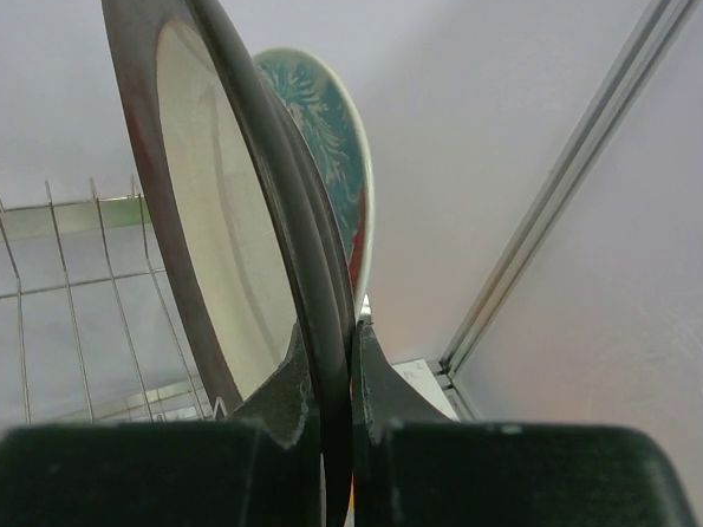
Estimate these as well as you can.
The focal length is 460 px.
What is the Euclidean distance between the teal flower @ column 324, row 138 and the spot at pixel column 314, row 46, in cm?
Approx. 15.4 cm.
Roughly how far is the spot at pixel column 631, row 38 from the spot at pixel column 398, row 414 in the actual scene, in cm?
Approx. 55.7 cm.
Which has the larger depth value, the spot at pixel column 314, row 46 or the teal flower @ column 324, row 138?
The spot at pixel column 314, row 46.
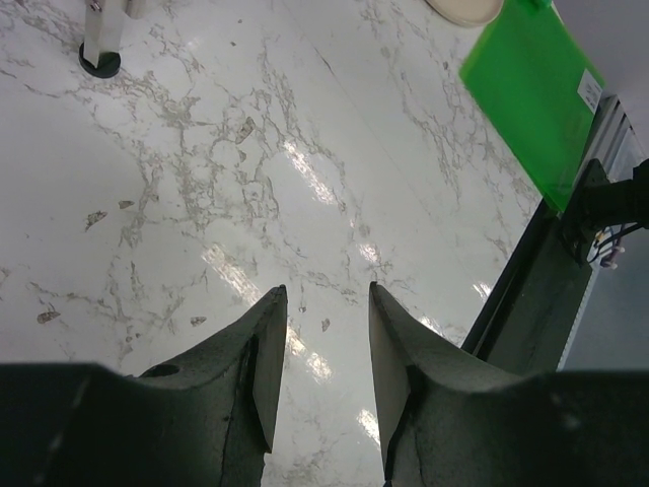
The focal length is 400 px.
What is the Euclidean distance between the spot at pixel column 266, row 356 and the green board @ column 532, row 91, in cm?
Approx. 60.9 cm.
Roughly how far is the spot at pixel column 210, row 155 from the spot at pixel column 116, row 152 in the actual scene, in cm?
Approx. 6.3 cm.
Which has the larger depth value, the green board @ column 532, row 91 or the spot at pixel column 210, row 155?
The green board @ column 532, row 91.
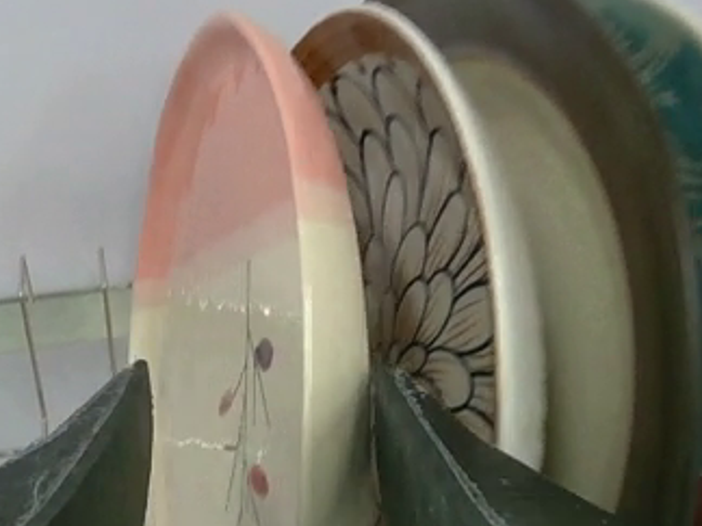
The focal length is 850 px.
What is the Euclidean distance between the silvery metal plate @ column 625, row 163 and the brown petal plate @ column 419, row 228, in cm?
Approx. 7.6 cm.
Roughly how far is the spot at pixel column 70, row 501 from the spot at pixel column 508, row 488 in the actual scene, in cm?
Approx. 4.7 cm.
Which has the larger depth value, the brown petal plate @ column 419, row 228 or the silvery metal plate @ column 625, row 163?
The brown petal plate.
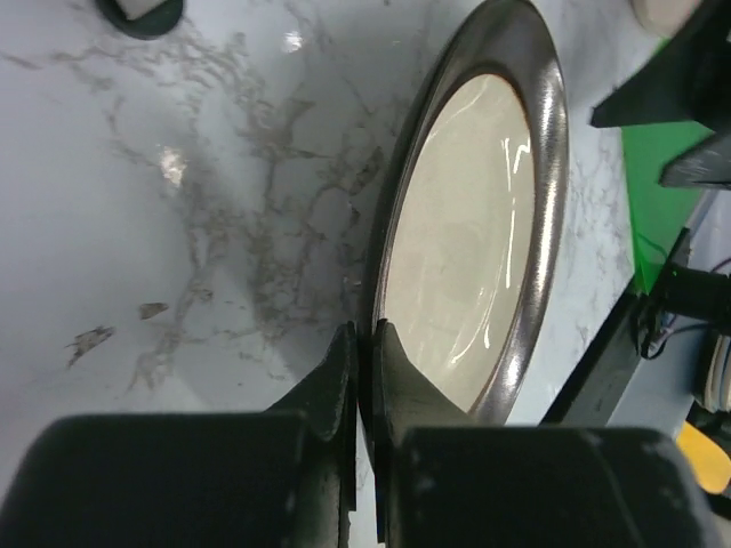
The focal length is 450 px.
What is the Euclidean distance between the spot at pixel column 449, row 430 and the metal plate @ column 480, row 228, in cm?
Approx. 22.3 cm.
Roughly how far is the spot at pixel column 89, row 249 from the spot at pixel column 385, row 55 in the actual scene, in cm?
Approx. 14.1 cm.
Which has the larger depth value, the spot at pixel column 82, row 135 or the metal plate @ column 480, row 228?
The metal plate @ column 480, row 228.
